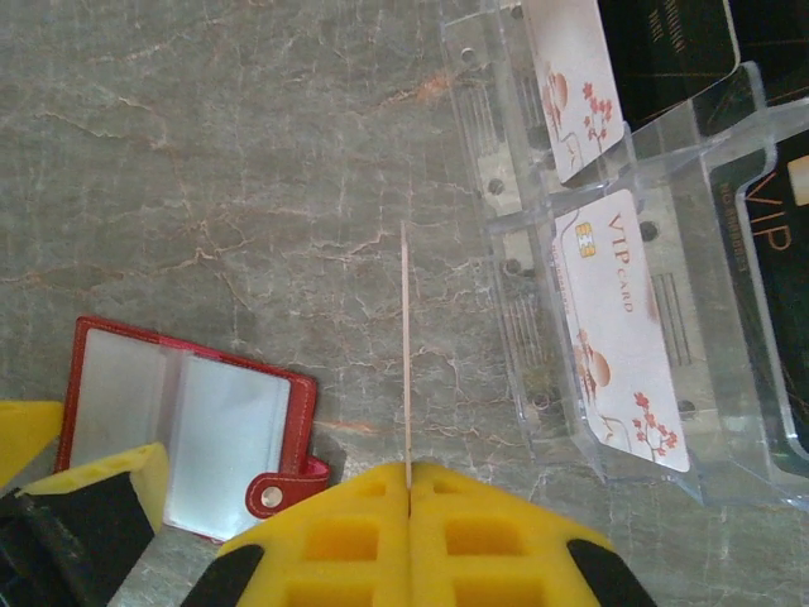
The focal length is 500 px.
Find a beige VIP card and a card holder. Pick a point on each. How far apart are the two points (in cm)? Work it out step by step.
Beige VIP card: pixel (604, 283), depth ≈ 16.3 cm
Card holder: pixel (229, 416), depth ≈ 26.5 cm
Gap across the image ≈ 17.5 cm
Depth gap = 26.5 − 16.3 = 10.2 cm
Distance = √(gap across the image² + depth gap²) = √(17.5² + 10.2²) = 20.3 cm
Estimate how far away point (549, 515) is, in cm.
7.0
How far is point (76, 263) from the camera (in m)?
0.295
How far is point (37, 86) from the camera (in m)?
0.299
